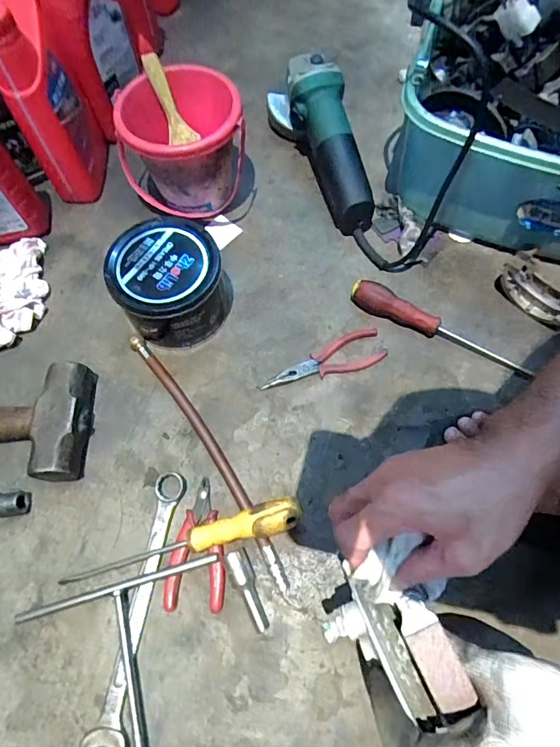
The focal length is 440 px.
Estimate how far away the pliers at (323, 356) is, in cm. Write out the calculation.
Edges: (260, 387), (387, 350)
Actual size parallel to the image plane ≈ 15.8 cm
Size in pixels = √((387 − 260)² + (387 − 350)²) = 132 px
Distance from the camera = focal length × actual size ÷ size in pixels = 440 × 15.8 ÷ 132 = 52.7 cm
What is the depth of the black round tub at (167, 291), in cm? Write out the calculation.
Edges: (169, 217), (169, 349)
Actual size parallel to the image plane ≈ 15.6 cm
Size in pixels = 349 − 217 = 132 px
Distance from the camera = focal length × actual size ÷ size in pixels = 440 × 15.6 ÷ 132 = 52.0 cm
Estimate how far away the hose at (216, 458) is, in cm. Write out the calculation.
Edges: (137, 336), (288, 581)
Actual size parallel to the image plane ≈ 31.6 cm
Size in pixels = √((288 − 137)² + (581 − 336)²) = 288 px
Distance from the camera = focal length × actual size ÷ size in pixels = 440 × 31.6 ÷ 288 = 48.3 cm
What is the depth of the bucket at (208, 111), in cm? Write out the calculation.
Edges: (181, 64), (182, 217)
Actual size parallel to the image plane ≈ 20.3 cm
Size in pixels = √((182 − 181)² + (217 − 64)²) = 153 px
Distance from the camera = focal length × actual size ÷ size in pixels = 440 × 20.3 ÷ 153 = 58.4 cm
